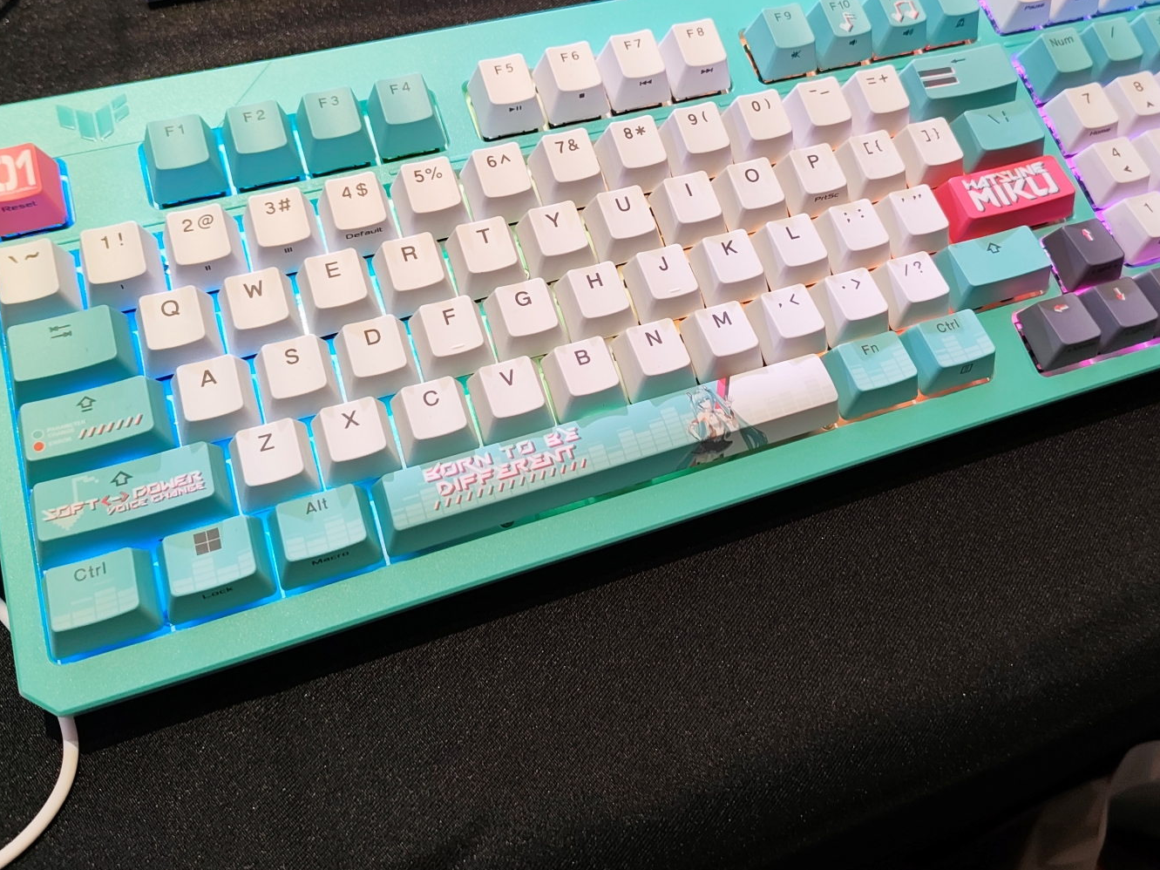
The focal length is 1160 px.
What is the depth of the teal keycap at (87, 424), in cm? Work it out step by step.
Edges: (21, 446), (166, 410)
True size: about 3.4 cm
Size in the image = sqrt((166 - 21)^2 + (446 - 410)^2) = 149 px
Distance = focal length * true size / size in the image = 1160 * 3.4 / 149 = 26.5 cm
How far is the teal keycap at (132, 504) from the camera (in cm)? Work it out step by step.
Edges: (34, 527), (227, 478)
True size: about 4.4 cm
Size in the image = sqrt((227 - 34)^2 + (527 - 478)^2) = 199 px
Distance = focal length * true size / size in the image = 1160 * 4.4 / 199 = 25.6 cm
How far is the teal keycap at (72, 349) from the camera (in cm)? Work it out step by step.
Edges: (10, 366), (131, 337)
True size: about 2.9 cm
Size in the image = sqrt((131 - 10)^2 + (366 - 337)^2) = 124 px
Distance = focal length * true size / size in the image = 1160 * 2.9 / 124 = 27.1 cm
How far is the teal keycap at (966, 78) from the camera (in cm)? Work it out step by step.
Edges: (907, 94), (1017, 76)
True size: about 3.4 cm
Size in the image = sqrt((1017 - 907)^2 + (94 - 76)^2) = 111 px
Distance = focal length * true size / size in the image = 1160 * 3.4 / 111 = 35.5 cm
